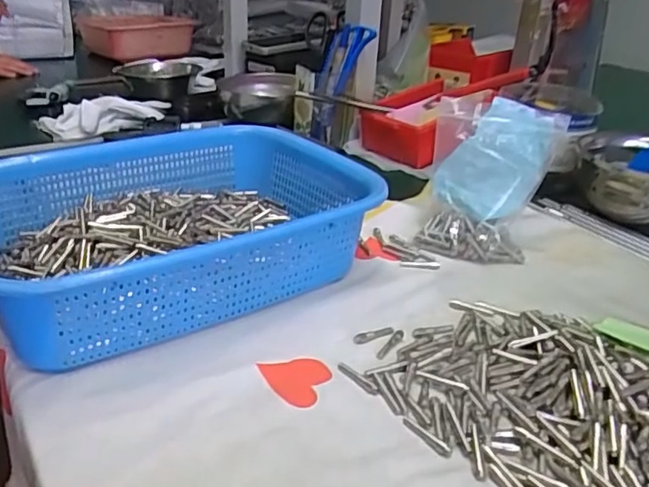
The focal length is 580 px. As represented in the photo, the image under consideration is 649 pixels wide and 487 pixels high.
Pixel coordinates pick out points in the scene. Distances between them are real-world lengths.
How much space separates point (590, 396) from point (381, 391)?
0.360ft

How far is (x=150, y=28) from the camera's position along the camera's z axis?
1.169m

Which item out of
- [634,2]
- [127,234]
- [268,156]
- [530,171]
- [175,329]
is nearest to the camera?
[175,329]

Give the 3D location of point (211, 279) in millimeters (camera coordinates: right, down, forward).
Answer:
(-69, 22, 346)

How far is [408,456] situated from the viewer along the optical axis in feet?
0.976

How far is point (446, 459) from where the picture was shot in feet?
0.979

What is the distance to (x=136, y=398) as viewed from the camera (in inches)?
12.30

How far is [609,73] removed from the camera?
1.127 metres

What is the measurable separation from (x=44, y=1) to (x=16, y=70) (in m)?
0.613

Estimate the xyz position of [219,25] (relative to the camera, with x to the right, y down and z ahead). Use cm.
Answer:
(-24.1, -49.5, 128.8)

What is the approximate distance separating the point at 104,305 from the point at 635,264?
1.278 ft

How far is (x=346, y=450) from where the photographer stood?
297mm

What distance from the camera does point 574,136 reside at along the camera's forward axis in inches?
22.45

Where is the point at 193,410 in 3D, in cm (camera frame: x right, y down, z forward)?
(-7.1, 8.9, 30.8)

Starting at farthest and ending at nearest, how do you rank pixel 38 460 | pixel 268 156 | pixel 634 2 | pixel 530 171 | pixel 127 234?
pixel 634 2
pixel 268 156
pixel 530 171
pixel 127 234
pixel 38 460

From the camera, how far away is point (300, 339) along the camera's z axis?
1.217 feet

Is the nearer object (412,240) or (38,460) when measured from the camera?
(38,460)

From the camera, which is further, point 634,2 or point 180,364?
point 634,2

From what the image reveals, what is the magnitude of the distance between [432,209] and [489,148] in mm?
71

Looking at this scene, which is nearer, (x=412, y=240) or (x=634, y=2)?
(x=412, y=240)

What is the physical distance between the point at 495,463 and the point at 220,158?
13.70 inches

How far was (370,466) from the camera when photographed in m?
0.289

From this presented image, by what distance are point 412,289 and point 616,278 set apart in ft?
0.514
